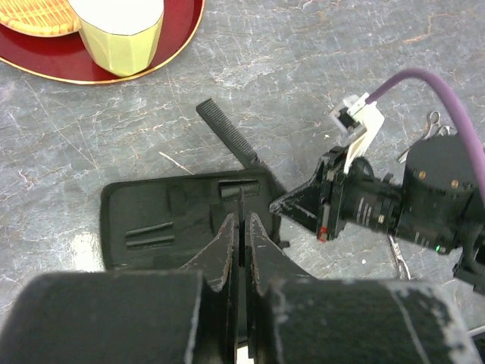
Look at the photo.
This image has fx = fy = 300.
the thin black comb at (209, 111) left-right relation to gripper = Left.
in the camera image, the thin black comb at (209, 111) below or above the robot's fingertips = Above.
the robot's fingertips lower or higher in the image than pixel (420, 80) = Lower.
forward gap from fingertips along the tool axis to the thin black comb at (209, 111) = 10.0 in.
